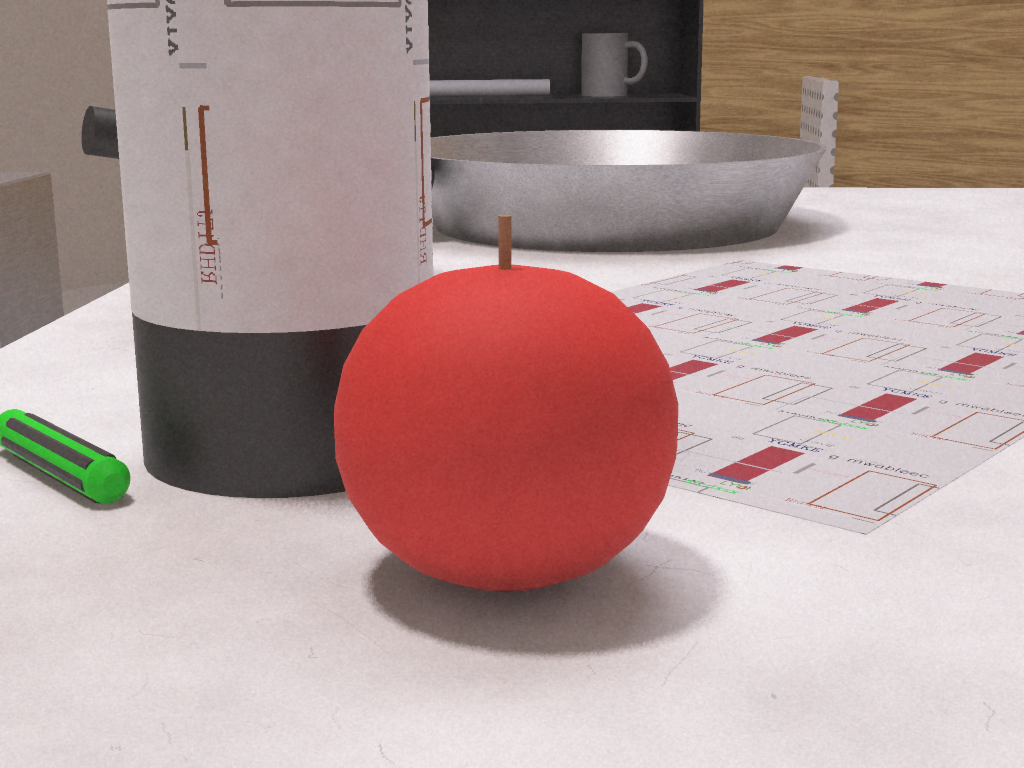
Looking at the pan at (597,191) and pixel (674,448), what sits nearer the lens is pixel (674,448).
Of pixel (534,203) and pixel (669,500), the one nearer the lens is pixel (669,500).
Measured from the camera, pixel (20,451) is 13.2in away.
